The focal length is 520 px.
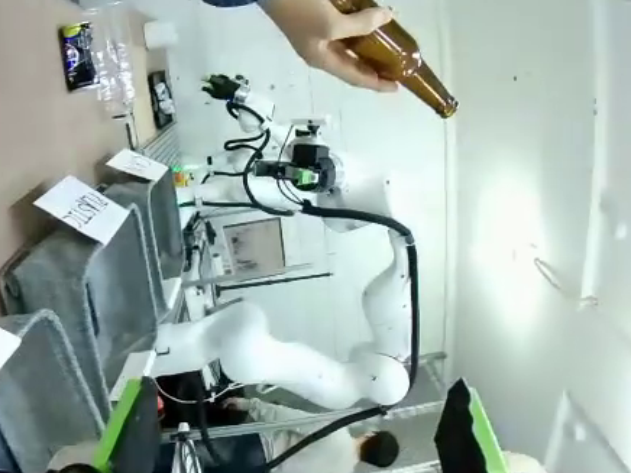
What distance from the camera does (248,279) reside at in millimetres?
3129

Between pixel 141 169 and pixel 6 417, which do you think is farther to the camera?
pixel 141 169

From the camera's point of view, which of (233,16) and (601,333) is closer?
(601,333)

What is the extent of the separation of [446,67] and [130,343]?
328.7 cm

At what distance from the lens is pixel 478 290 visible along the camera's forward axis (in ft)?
11.783

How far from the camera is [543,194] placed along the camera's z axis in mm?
2672

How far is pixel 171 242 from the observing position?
1.106m

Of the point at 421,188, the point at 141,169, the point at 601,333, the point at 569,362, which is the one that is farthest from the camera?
the point at 421,188

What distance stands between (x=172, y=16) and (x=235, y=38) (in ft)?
1.422

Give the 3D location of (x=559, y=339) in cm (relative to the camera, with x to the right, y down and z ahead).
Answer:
(132.3, 53.0, 259.2)

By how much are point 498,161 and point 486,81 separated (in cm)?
50.5

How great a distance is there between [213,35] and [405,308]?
2.690 meters

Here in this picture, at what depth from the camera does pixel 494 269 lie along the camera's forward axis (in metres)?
3.311

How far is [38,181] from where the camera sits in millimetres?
609

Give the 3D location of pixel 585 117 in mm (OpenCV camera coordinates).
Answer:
(1285, -570, 2233)

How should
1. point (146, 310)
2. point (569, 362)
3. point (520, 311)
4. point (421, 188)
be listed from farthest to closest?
point (421, 188)
point (520, 311)
point (569, 362)
point (146, 310)

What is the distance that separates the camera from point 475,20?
10.168ft

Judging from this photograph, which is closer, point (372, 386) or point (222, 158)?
point (372, 386)

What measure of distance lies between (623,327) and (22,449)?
2.331 metres

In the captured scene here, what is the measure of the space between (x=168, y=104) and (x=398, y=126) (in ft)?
5.624

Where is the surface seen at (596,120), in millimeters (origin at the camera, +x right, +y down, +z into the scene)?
(1290, -536, 2131)

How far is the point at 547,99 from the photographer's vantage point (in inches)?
98.57

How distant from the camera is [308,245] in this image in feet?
11.870
